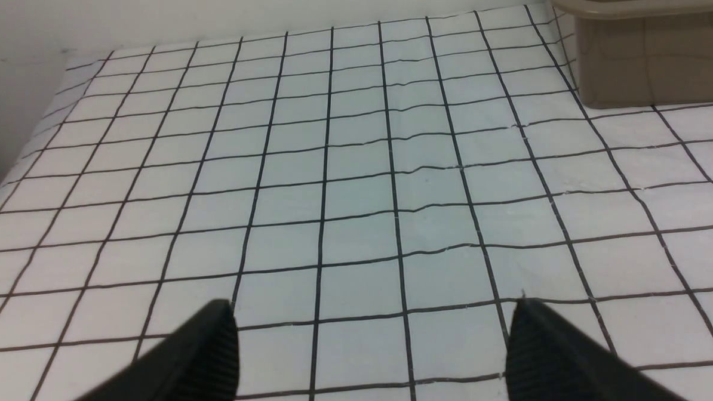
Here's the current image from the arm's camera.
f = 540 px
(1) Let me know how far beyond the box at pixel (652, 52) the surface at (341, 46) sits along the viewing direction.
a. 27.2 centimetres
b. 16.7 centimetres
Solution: b.
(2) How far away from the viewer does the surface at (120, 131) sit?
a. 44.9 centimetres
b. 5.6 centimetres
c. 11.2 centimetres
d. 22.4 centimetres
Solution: a.
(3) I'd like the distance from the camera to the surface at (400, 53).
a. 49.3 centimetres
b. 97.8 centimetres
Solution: a.
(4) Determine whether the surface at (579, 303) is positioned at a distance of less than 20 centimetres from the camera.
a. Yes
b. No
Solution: b.
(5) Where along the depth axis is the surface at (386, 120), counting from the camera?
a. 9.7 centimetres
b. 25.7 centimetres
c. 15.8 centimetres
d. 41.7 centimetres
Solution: d.
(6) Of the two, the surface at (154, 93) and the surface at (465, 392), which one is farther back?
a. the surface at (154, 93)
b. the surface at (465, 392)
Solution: a.
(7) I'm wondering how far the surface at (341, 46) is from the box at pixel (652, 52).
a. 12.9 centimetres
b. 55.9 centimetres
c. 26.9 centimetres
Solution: c.
